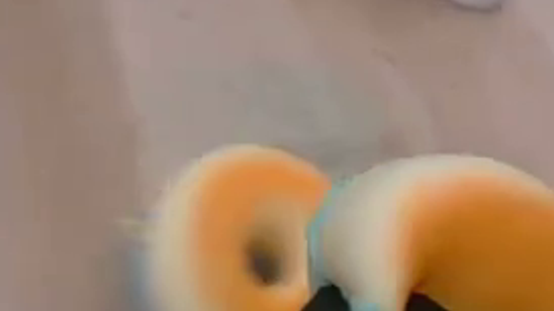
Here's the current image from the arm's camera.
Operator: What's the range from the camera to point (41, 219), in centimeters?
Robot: 24.7 cm
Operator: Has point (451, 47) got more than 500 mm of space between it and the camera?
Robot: No
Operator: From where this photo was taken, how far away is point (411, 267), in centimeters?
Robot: 10.0 cm
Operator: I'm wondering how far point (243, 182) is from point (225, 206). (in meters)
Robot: 0.012 m
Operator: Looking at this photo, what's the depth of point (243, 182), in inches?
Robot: 8.9 in
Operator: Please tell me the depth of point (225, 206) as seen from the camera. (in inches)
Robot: 8.6 in
